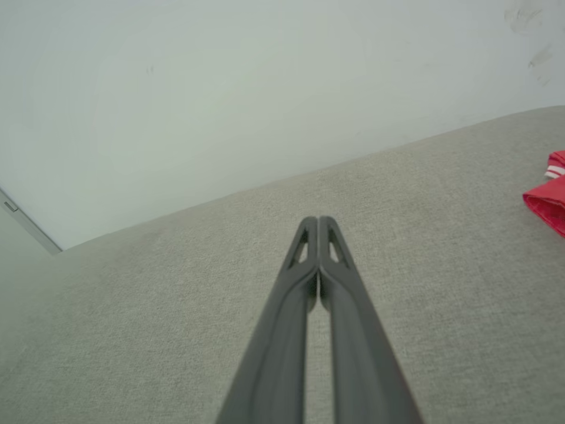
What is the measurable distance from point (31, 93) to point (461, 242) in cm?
93.8

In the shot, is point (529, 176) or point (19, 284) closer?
point (529, 176)

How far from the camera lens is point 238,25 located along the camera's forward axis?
550 mm

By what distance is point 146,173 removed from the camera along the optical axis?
78.1 cm

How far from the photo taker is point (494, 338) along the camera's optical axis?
16.1 centimetres

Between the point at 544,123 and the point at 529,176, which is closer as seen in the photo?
the point at 529,176

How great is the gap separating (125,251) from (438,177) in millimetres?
470

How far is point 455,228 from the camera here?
237mm

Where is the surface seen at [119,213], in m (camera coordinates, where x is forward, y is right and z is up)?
(0.881, -0.471, -0.003)

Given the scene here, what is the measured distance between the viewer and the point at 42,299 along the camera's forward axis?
46.2cm

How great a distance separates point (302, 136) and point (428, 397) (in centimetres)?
56.5

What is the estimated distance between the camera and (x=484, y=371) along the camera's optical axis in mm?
151

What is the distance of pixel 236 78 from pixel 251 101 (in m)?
0.053

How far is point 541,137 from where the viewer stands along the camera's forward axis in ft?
0.986

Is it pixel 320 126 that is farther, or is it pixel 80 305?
pixel 320 126

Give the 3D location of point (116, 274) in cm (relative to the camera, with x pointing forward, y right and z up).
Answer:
(42.0, -22.8, -8.6)

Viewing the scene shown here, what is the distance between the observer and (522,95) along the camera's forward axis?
51.1 cm

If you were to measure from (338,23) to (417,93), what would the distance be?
20.4 cm

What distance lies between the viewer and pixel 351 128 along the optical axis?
615mm

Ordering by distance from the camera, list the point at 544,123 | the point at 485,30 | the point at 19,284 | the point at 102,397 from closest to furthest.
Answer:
1. the point at 102,397
2. the point at 544,123
3. the point at 485,30
4. the point at 19,284

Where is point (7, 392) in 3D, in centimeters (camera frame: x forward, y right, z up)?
(30.7, -28.3, -18.6)

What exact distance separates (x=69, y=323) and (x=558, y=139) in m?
0.613

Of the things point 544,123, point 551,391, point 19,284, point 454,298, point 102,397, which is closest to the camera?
point 551,391
